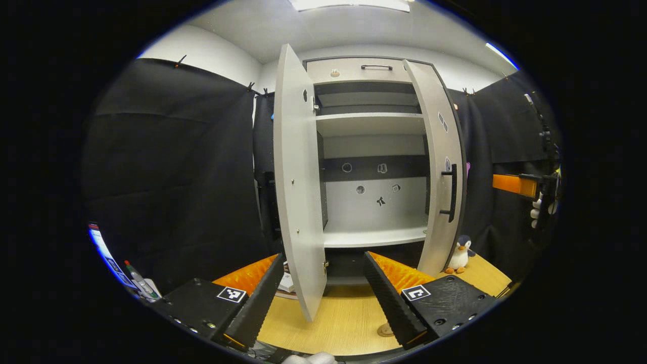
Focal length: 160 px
Give the depth of the cabinet near <371, 146> relative to the camera. I need it in metres. Just the number. -> 0.677
Could you check if point <287, 287> is closer to the camera than 0.3 m? Yes or no? -> no
How far back from the lens is point <362, 176>? I need it in metres. Just the number. -> 0.698
I want to know how far point <277, 170> is from the camera. I need it in metres. Just the number. -> 0.223
From the cabinet near <371, 146>, how far is point <378, 125>? I need it in metres. Just the number. -> 0.160
Point <285, 128> — depth? I need it in metres. Just the number. -> 0.233
